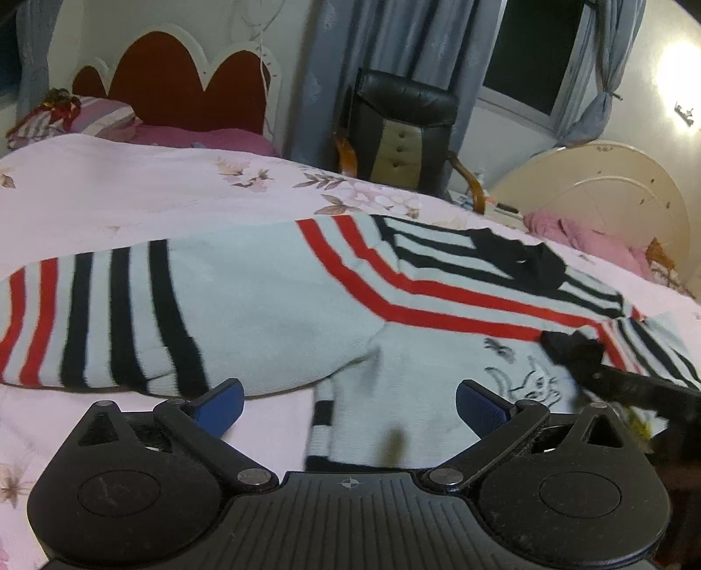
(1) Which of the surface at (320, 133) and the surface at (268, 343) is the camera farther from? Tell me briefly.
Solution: The surface at (320, 133) is more distant.
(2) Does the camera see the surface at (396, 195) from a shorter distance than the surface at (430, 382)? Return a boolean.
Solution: False
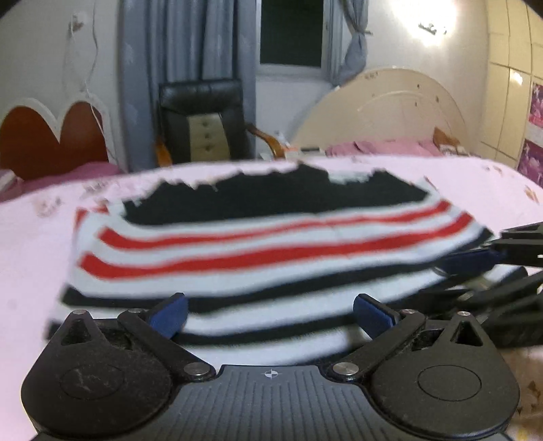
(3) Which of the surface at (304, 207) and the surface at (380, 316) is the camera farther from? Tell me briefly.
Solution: The surface at (304, 207) is more distant.
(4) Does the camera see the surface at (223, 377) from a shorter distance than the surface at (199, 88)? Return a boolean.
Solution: True
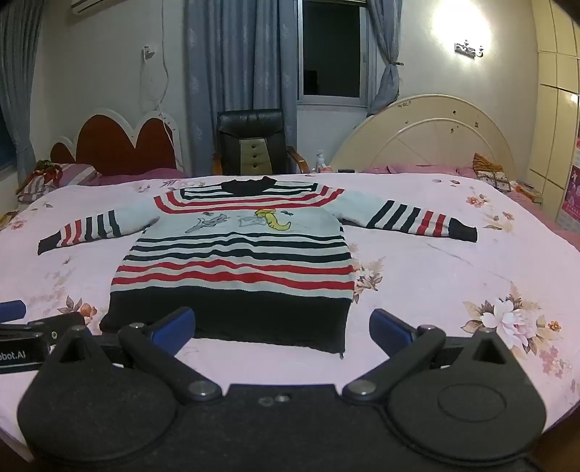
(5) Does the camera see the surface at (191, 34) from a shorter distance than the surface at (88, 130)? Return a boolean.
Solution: True
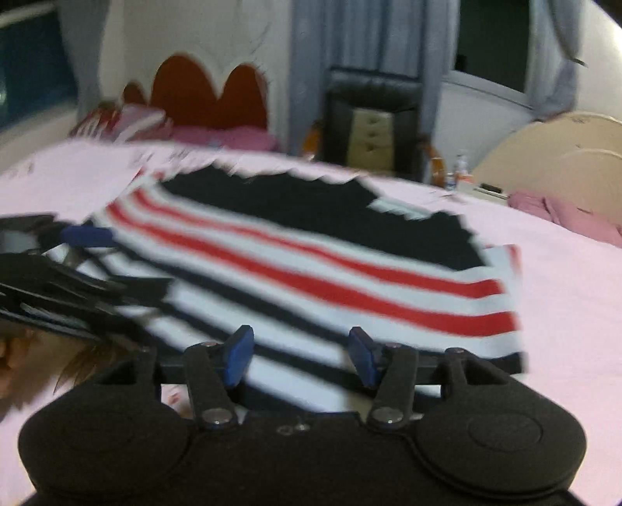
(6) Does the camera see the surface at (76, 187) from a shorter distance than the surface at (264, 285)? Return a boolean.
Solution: False
